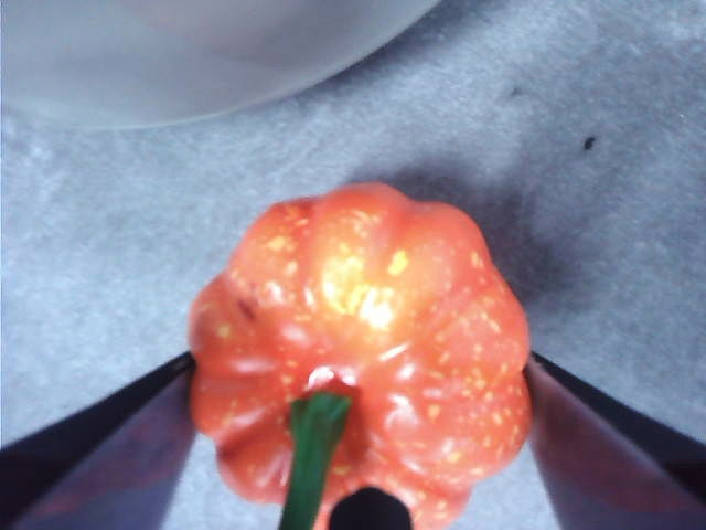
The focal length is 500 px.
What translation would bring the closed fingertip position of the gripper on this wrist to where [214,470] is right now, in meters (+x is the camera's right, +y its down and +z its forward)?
(-0.049, 0.044, 0.034)

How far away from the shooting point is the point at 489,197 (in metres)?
0.146

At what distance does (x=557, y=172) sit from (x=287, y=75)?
0.080m

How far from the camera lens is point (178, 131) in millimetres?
157

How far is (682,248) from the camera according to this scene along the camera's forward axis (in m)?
0.140

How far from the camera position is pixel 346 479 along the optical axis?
101 millimetres

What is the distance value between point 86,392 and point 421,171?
0.136 m

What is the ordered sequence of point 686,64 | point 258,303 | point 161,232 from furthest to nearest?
point 161,232, point 686,64, point 258,303

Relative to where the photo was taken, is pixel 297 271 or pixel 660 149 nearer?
pixel 297 271

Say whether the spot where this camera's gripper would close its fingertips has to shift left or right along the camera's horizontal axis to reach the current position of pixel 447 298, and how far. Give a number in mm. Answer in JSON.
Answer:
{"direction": "right", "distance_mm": 17}

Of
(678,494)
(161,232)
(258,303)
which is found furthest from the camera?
(161,232)

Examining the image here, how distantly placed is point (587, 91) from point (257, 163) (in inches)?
3.85

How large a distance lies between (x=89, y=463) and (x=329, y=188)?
3.72 inches

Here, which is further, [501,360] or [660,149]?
[660,149]

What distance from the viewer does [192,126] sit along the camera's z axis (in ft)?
0.512

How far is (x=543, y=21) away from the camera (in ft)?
0.455

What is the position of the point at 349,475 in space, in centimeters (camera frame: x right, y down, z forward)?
(-0.3, 4.3, 10.0)

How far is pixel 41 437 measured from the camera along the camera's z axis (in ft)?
0.271

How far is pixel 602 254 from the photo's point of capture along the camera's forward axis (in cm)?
14.3

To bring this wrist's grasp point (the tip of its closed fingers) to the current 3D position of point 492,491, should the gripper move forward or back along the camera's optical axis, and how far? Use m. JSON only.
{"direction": "forward", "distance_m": 0.021}

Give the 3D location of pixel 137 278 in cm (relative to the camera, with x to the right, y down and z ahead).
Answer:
(-7.4, 0.5, 16.4)

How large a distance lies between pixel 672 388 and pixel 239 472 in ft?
0.401

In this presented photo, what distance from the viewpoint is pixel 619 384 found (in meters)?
0.146

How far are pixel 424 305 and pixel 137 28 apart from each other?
12.1 centimetres

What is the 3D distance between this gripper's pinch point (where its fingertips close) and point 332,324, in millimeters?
38

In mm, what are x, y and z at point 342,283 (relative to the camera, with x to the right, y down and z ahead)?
(-4, 4, 97)
